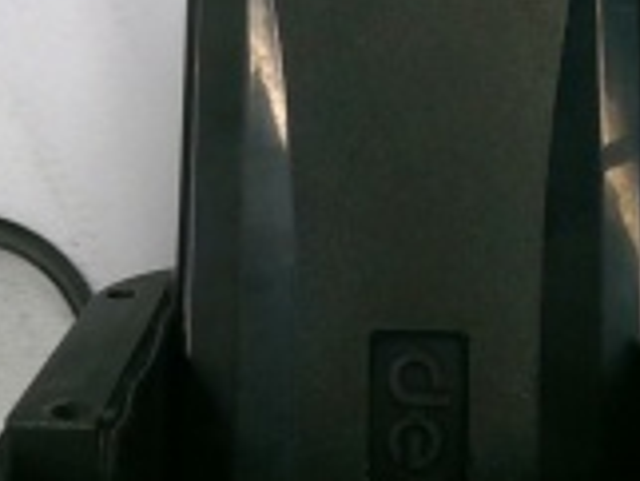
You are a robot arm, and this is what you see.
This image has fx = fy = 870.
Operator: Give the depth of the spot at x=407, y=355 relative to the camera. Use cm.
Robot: approximately 7.5 centimeters
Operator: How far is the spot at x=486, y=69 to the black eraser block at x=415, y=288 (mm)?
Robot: approximately 21 millimeters
